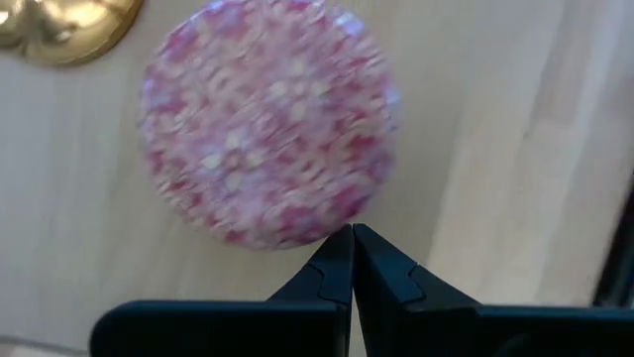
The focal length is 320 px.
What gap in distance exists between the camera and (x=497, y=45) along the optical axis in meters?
0.251

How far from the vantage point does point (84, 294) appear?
0.275 metres

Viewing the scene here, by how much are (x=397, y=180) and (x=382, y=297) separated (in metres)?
0.202

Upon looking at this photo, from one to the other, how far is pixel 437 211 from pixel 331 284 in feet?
0.720

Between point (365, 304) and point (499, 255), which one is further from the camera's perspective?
point (499, 255)

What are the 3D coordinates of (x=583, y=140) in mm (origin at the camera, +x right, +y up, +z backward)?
(213, 33, -256)

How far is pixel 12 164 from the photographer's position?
26.6cm

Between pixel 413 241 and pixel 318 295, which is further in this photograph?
pixel 413 241

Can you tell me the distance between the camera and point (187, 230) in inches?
10.51

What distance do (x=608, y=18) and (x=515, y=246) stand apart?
0.631 feet

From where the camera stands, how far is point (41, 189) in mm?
268

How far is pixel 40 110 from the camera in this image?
263mm

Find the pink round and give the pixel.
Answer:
(268,134)

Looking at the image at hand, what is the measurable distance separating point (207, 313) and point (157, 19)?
0.949 feet

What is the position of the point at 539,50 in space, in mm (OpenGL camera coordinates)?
(174, 104, -251)

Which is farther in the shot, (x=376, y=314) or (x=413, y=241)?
(x=413, y=241)

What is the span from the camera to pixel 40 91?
261mm

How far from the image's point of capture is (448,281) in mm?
267
